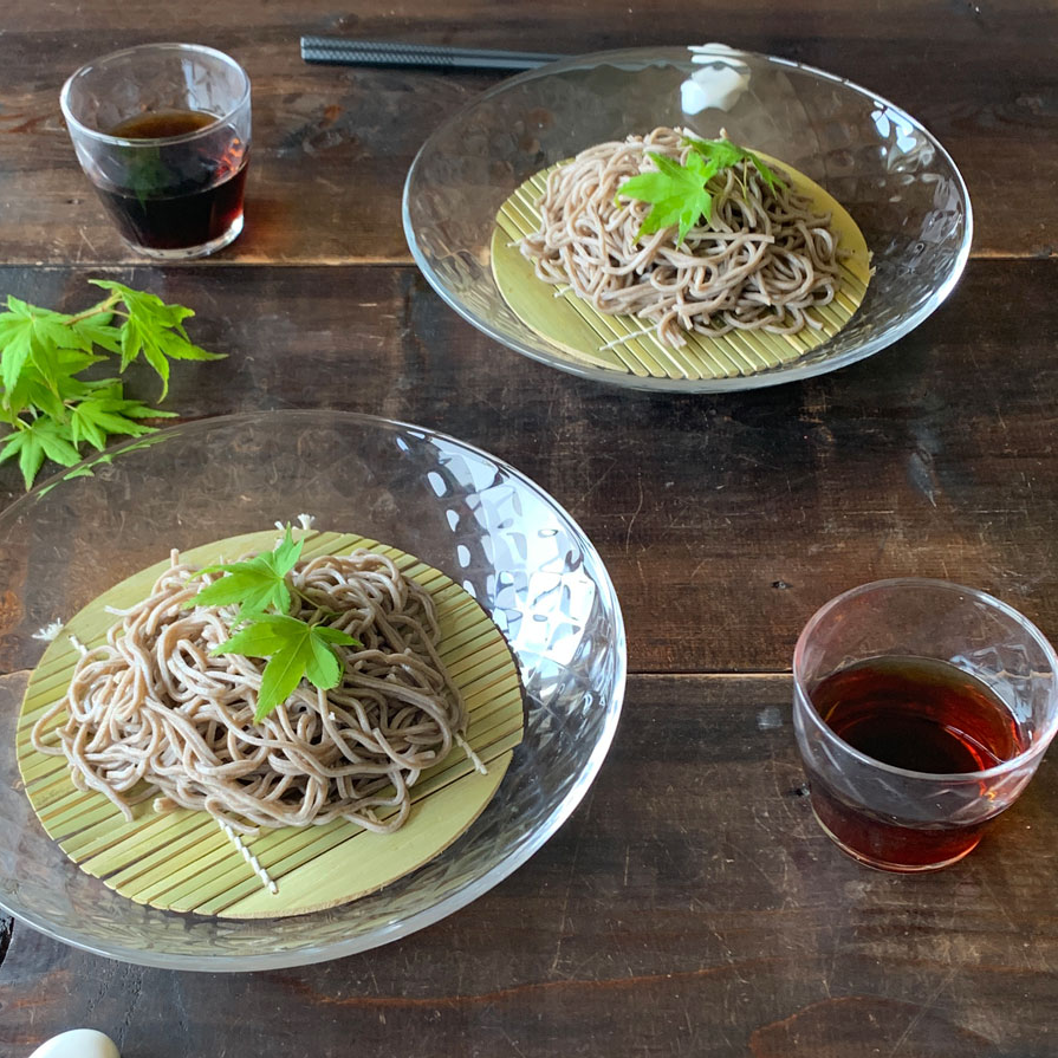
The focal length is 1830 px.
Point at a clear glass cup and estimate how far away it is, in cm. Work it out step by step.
Location: (164, 145)
Endpoints: (131, 49), (202, 254)
Size in pixels = √((202 - 131)² + (254 - 49)²) = 217 px
Actual size ≈ 8.9 cm
Distance = focal length × actual size / size in pixels = 1830 × 8.9 / 217 = 75.1 cm
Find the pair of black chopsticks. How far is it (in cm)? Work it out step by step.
Location: (415, 56)
Endpoints: (299, 49), (555, 60)
Size in pixels = √((555 - 299)² + (60 - 49)²) = 256 px
Actual size ≈ 11.8 cm
Distance = focal length × actual size / size in pixels = 1830 × 11.8 / 256 = 84.4 cm
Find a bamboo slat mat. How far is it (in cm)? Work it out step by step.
Location: (283, 854)
Endpoints: (45, 825), (520, 719)
Size in pixels = √((520 - 45)² + (825 - 719)²) = 487 px
Actual size ≈ 14.9 cm
Distance = focal length × actual size / size in pixels = 1830 × 14.9 / 487 = 56.0 cm
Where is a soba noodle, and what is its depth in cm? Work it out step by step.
Location: (213, 702)
Endpoints: (32, 731), (458, 692)
Size in pixels = √((458 - 32)² + (731 - 692)²) = 428 px
Actual size ≈ 13.4 cm
Distance = focal length × actual size / size in pixels = 1830 × 13.4 / 428 = 57.3 cm
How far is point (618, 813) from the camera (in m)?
0.578
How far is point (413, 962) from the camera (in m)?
0.551
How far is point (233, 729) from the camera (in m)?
0.568
